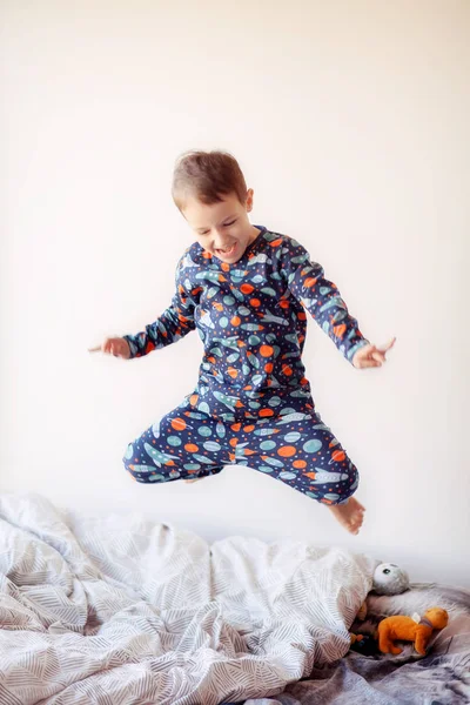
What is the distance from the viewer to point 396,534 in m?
2.34

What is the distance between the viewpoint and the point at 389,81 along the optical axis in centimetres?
216

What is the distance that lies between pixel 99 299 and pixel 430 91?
126cm

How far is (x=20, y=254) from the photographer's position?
262cm

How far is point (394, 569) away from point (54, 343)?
139 cm

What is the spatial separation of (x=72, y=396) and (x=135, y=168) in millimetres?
833

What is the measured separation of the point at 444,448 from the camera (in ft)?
7.38

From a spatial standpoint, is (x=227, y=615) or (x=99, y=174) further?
(x=99, y=174)

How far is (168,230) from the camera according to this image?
2.43 m

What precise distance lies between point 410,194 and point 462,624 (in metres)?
1.20

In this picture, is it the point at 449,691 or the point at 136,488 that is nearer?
the point at 449,691

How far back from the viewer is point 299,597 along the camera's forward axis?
1.93 m

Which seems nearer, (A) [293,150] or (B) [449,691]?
(B) [449,691]

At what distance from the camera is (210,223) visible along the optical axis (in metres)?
1.50

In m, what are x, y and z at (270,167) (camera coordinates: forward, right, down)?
(2.29, 0.11, -0.58)

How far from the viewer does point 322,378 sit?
7.62 ft

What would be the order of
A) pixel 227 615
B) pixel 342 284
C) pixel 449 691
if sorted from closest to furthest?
1. pixel 449 691
2. pixel 227 615
3. pixel 342 284

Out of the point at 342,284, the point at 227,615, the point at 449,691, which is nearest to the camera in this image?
the point at 449,691

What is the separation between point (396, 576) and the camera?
202cm

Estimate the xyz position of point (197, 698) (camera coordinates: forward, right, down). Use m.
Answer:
(1.48, -0.07, 0.70)

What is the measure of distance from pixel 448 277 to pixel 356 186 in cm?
39

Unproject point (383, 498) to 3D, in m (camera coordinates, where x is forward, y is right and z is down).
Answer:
(2.33, 0.47, 0.46)

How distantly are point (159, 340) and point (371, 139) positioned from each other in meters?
0.93
